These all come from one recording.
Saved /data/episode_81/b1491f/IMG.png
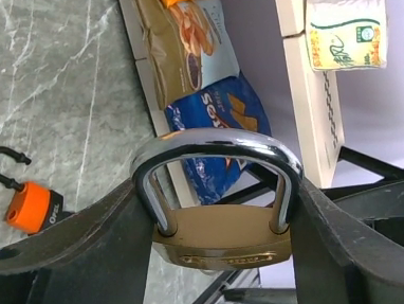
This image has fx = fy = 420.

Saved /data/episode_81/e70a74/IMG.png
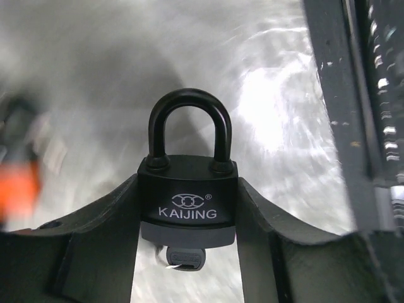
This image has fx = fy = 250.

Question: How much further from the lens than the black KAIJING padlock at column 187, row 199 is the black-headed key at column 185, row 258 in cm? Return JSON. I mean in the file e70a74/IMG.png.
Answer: {"answer_cm": 3.6}

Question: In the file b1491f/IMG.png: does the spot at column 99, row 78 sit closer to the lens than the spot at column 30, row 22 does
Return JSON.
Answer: {"answer": false}

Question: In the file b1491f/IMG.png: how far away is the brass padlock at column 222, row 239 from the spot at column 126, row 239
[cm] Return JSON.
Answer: {"answer_cm": 5.5}

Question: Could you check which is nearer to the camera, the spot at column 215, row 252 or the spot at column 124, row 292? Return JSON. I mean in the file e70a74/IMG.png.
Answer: {"answer": "spot at column 124, row 292"}

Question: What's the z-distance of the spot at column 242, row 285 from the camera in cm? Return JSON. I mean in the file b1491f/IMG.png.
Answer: {"answer_cm": 86.3}

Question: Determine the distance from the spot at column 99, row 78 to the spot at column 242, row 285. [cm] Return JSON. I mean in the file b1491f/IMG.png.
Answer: {"answer_cm": 54.8}

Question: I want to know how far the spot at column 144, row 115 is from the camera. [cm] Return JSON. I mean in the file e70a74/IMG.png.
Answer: {"answer_cm": 16.9}

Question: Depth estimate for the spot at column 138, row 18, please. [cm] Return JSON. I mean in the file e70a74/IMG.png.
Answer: {"answer_cm": 15.0}

